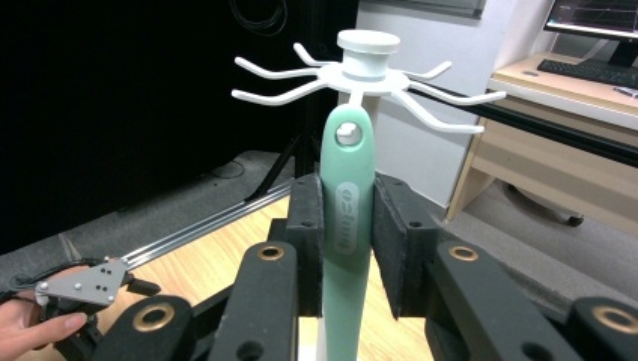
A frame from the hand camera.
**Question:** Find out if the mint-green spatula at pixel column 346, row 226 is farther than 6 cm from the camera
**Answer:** yep

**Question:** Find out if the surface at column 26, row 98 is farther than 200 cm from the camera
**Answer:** nope

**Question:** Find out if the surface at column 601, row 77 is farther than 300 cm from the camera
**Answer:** nope

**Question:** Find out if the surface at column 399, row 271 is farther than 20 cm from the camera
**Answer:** nope

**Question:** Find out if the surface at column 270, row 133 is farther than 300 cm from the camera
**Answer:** nope

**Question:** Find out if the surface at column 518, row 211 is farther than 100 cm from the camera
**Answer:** yep

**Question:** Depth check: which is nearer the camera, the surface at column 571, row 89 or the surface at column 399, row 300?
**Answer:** the surface at column 399, row 300

